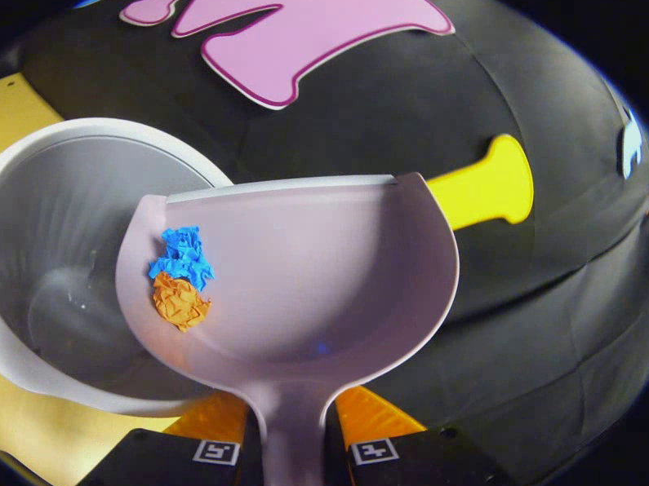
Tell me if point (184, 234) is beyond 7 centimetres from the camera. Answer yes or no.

Yes.

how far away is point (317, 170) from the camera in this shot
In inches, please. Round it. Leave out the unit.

13

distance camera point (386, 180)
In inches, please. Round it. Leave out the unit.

7

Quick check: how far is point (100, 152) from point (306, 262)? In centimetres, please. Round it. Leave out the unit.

19

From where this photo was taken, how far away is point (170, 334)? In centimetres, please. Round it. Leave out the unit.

12

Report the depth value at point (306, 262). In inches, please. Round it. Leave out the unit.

7

